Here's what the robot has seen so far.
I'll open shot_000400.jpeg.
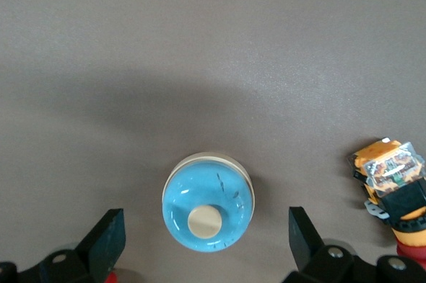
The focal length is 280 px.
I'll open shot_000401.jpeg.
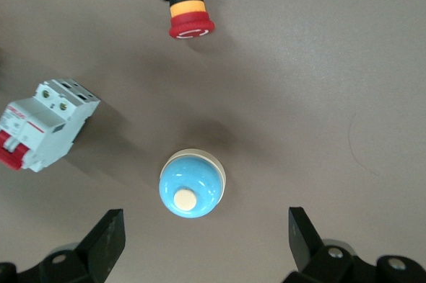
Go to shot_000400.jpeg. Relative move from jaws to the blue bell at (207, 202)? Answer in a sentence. That's 0.001 m to the right, 0.006 m up and 0.002 m forward.
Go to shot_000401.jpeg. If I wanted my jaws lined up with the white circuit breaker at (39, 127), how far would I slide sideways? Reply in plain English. 0.132 m to the left to line up with the white circuit breaker at (39, 127).
